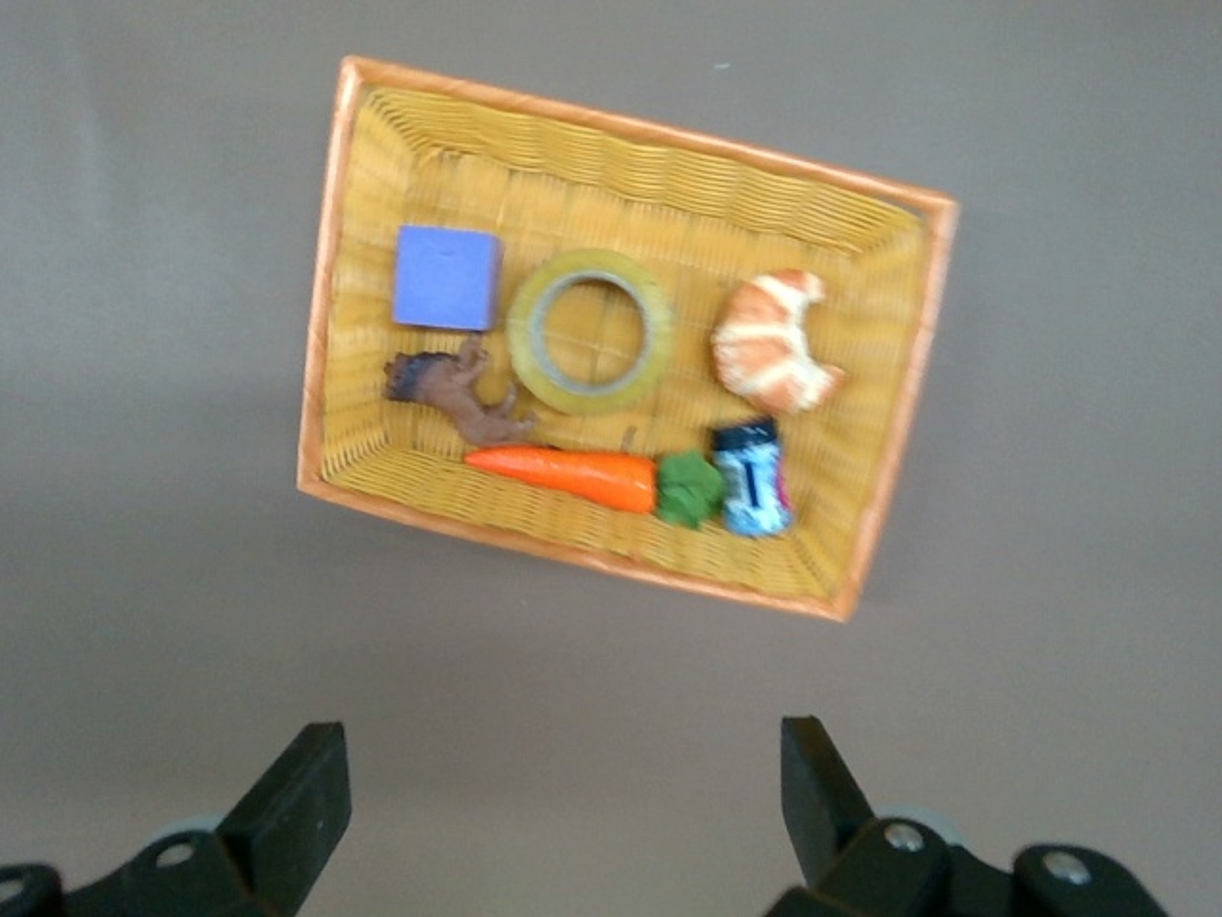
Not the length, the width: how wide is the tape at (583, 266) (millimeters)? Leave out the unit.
113
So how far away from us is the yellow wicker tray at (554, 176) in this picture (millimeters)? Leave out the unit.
516
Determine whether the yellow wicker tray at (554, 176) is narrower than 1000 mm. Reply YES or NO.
YES
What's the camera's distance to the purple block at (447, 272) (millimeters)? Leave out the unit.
476
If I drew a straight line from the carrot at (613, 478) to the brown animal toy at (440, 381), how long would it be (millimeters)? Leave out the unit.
142
